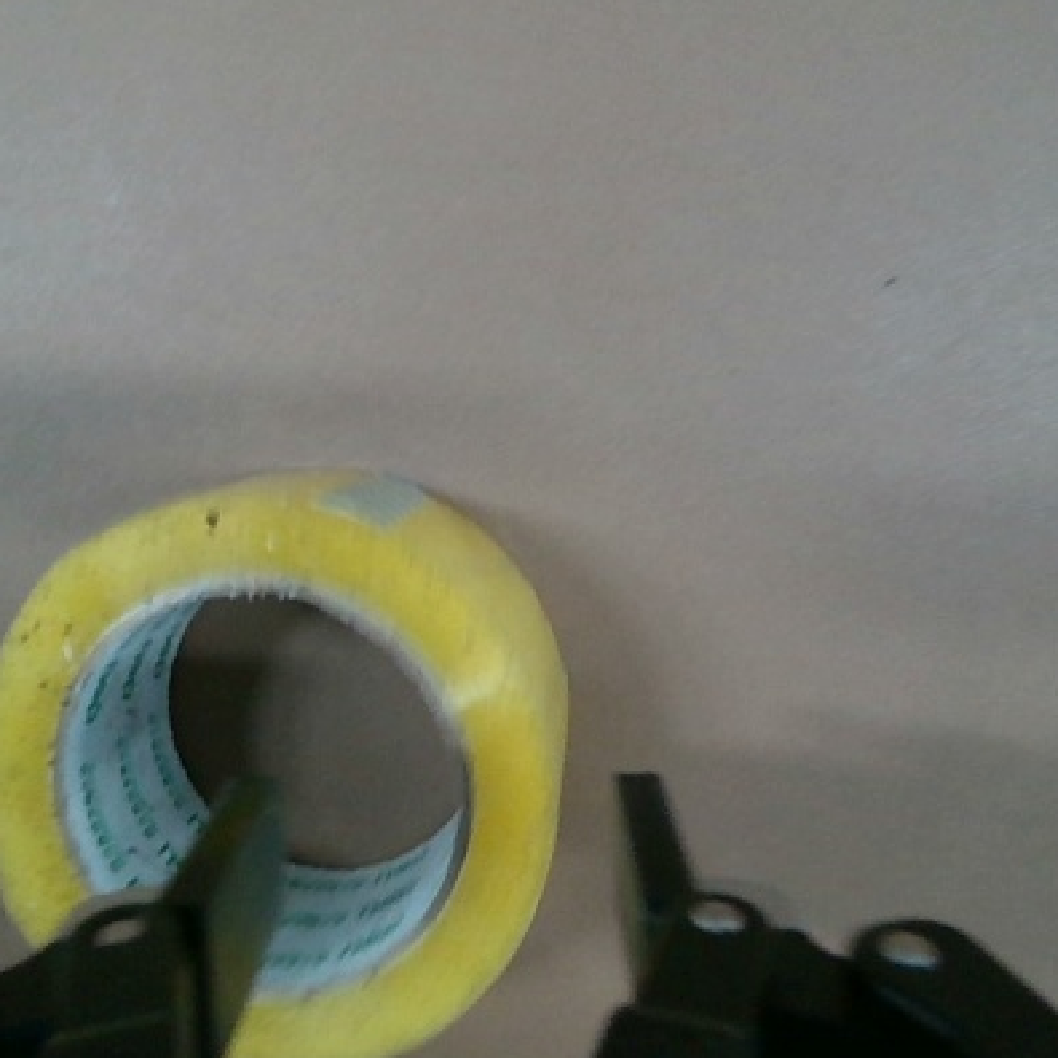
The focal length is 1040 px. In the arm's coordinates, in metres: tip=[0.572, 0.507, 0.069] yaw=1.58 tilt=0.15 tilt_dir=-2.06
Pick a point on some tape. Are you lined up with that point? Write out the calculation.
Tape: pixel (387, 949)
Going straight down, the gripper lands at: (456, 798)
Gap right in the image ≈ -0.013 m
Gap up in the image ≈ -0.028 m
Image right, in the arm's axes = (cos(yaw), sin(yaw)) = (cos(1.58), sin(1.58)) = (-0.009, 1.000)
Image up, in the arm's axes = (-sin(yaw), cos(yaw)) = (-1.000, -0.009)
Move = gap right * image right + gap up * image up = -0.013 * (-0.009, 1.000) + (-0.028) * (-1.000, -0.009) = (0.028, -0.013) m
Target = tip + move = (0.572, 0.507) + (0.028, -0.013) = (0.600, 0.494) m
Length of the move = sqrt(0.028^2 + (-0.013)^2) = 0.031 m
Lined up (within 0.02 m)? 0.031 >= 0.02, so no
